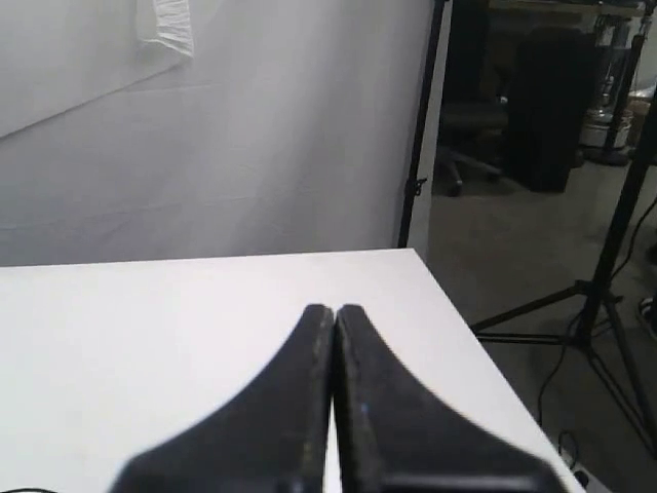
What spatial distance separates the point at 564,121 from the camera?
2474 mm

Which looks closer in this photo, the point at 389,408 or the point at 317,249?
the point at 389,408

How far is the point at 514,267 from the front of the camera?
1888mm

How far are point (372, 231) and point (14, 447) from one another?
32.90 inches

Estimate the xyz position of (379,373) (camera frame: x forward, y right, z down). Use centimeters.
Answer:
(8.3, 0.8, 2.4)

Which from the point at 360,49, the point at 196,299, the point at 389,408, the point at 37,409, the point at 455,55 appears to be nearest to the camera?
the point at 389,408

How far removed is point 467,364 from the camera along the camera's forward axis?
0.481m

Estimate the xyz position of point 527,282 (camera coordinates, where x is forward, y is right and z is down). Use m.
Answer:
(1.794, 0.705, 0.204)

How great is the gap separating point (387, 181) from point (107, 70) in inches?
22.78

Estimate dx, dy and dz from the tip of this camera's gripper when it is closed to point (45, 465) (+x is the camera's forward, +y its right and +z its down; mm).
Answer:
(252, -207, 142)

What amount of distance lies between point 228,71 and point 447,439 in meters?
0.922

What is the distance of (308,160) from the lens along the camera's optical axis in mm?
1022

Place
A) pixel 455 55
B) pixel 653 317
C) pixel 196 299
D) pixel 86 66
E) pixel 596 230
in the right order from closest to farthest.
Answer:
pixel 196 299 < pixel 86 66 < pixel 653 317 < pixel 596 230 < pixel 455 55

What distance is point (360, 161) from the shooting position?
41.64 inches

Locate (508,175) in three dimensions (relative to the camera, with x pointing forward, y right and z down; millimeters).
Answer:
(2699, 963, -265)

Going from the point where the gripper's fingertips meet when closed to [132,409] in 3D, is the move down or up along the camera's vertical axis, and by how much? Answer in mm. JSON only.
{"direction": "down", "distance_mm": 119}

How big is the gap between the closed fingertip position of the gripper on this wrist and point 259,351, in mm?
388

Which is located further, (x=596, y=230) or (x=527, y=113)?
(x=527, y=113)

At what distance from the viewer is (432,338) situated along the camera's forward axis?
0.513m

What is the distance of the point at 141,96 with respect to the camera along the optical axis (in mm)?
889

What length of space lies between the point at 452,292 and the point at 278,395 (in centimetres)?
171.1

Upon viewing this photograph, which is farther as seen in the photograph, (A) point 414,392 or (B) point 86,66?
(B) point 86,66

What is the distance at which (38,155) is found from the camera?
0.873 meters

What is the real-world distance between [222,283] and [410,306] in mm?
221

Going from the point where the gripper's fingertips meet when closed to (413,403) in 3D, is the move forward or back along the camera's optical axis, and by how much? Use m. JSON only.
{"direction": "back", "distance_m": 0.047}

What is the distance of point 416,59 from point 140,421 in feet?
2.734

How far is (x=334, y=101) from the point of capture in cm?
98.7
